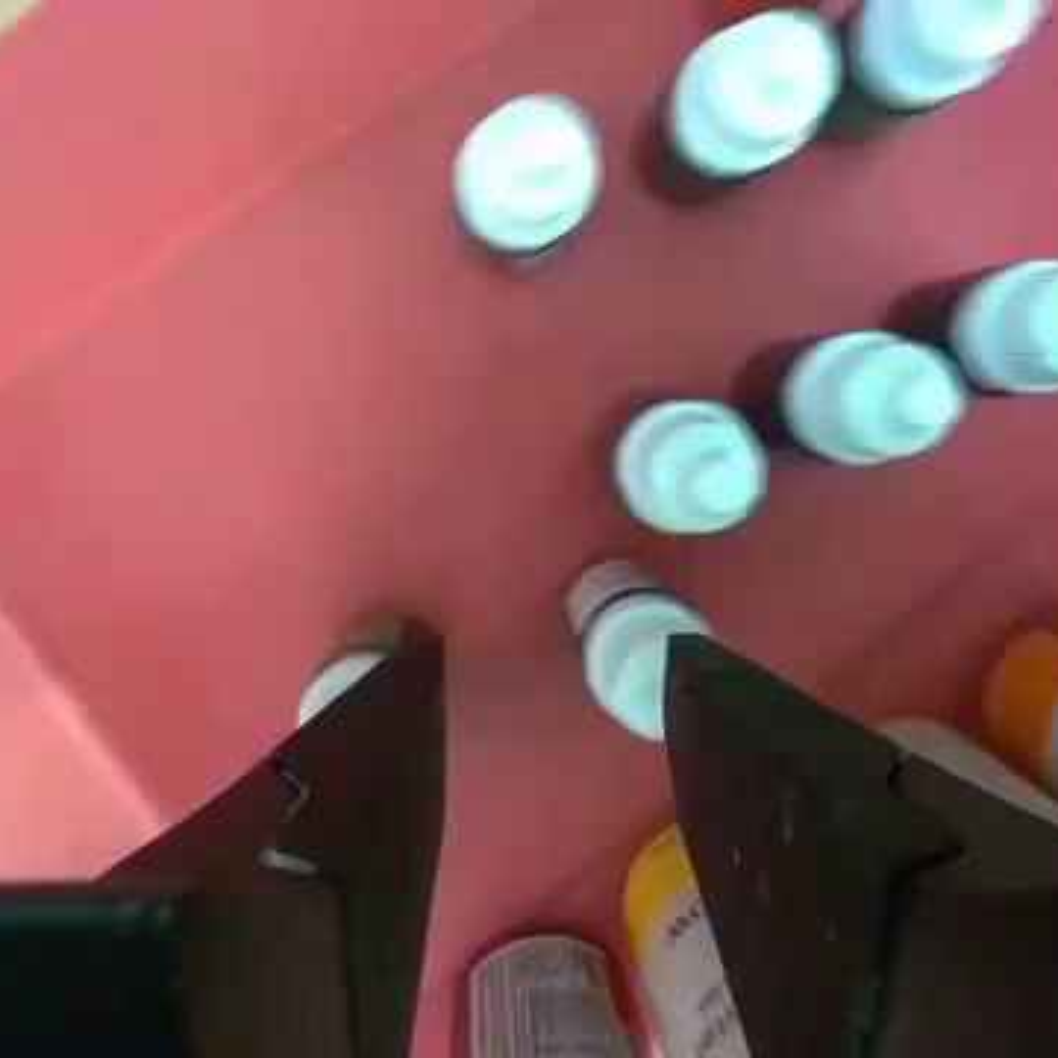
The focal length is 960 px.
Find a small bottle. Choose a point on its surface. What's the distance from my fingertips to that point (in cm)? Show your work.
Where the fingertips would meet: at (575, 688), depth ≈ 10.9 cm
Small bottle: at (627, 618), depth ≈ 13.3 cm
Ahead = object depth - fingertip depth = 13.3 - 10.9 = 2.4 cm
Right of the fingertips ≈ 1.0 cm
Down from the fingertips ≈ -0.6 cm
Distance = √(ahead² + right² + down²) = √(2.4² + 1.0² + (-0.6)²) = 2.7 cm
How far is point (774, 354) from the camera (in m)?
0.159
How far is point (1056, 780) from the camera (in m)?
0.143
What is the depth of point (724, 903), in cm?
9.1
